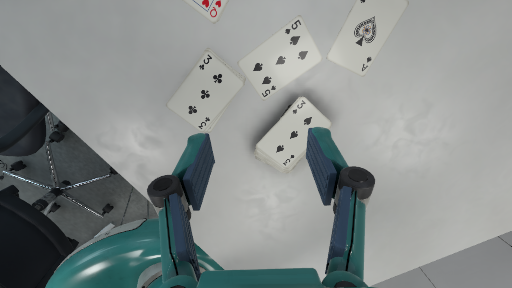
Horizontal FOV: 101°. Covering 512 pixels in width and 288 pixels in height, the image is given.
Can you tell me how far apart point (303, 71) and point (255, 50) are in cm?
6.4

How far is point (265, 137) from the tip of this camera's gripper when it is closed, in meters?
0.143

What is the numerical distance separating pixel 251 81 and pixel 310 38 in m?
0.084

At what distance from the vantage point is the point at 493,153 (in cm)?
33.6

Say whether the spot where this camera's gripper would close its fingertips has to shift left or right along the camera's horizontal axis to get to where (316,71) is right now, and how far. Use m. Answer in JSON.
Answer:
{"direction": "right", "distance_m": 0.073}

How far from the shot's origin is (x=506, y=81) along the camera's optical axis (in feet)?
0.936

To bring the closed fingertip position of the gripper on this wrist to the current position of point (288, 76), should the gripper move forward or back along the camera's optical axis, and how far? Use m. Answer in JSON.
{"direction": "forward", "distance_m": 0.127}

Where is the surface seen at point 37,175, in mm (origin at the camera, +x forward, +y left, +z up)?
(1318, 1356, -196)

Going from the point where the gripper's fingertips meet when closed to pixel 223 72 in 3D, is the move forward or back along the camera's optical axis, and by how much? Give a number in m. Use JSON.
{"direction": "forward", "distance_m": 0.119}

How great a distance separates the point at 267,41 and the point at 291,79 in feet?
0.173

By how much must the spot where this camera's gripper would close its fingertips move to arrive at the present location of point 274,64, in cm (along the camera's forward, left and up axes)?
(12.0, -2.0, 10.3)

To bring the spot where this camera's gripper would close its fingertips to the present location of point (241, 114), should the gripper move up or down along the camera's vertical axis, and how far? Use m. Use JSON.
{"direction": "up", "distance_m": 0.046}

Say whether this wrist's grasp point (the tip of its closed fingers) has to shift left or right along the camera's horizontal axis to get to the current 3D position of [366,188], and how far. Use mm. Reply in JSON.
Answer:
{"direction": "right", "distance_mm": 45}

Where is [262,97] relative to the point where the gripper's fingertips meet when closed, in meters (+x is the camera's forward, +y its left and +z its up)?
(0.136, -0.006, 0.066)

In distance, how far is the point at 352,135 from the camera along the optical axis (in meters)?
0.305

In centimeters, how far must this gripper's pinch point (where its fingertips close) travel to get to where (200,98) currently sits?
16.2

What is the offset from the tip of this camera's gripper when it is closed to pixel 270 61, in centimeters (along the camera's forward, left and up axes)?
(11.8, -1.5, 10.6)

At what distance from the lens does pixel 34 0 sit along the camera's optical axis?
21.4 centimetres

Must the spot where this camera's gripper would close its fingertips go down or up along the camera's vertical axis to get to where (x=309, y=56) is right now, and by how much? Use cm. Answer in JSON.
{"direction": "up", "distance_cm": 11.2}

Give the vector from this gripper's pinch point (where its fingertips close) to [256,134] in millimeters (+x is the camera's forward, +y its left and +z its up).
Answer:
(158, 1, 20)
